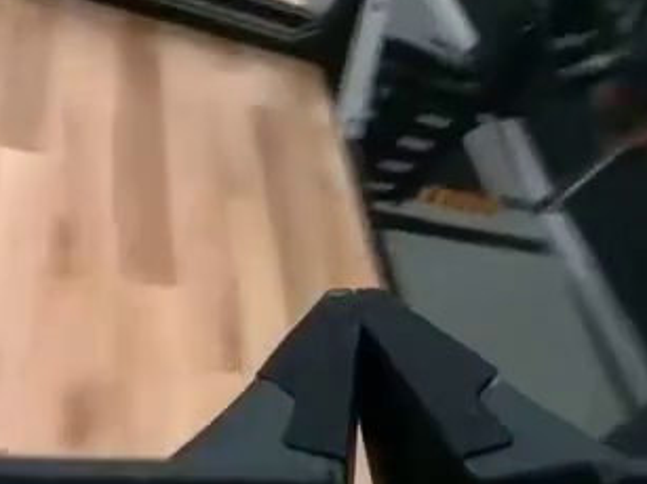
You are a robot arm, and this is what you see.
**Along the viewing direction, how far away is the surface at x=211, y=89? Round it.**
about 62 centimeters

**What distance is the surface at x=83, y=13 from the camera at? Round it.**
about 59 centimeters

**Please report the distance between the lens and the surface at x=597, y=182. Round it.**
about 204 centimeters

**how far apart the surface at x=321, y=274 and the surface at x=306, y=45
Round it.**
about 28 centimeters

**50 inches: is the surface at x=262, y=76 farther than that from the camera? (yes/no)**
no

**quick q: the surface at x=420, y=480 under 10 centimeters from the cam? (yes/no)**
yes

